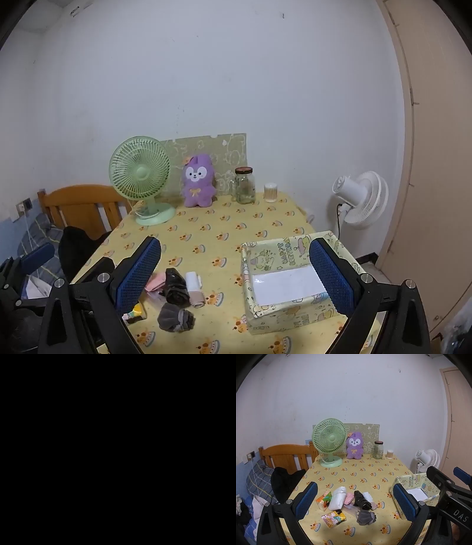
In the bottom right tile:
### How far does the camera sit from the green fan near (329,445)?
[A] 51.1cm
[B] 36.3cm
A

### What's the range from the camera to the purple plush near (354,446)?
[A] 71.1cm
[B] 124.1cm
A

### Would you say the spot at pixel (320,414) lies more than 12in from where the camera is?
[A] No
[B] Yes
B

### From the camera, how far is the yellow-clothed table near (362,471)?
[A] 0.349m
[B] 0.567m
B

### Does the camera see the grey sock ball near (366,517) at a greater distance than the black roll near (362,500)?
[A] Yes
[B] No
B

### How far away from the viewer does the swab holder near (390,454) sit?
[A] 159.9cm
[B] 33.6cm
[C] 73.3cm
C

